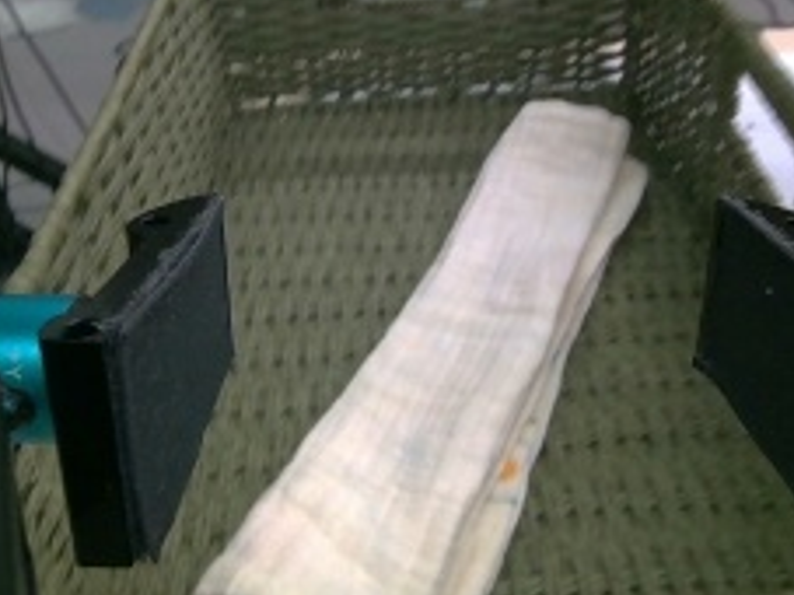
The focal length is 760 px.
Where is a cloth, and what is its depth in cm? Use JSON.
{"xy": [376, 530], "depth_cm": 24.8}
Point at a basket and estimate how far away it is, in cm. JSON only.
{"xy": [320, 92], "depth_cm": 48.8}
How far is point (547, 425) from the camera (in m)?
0.294
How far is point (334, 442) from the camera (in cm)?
27.4
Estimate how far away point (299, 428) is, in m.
0.303
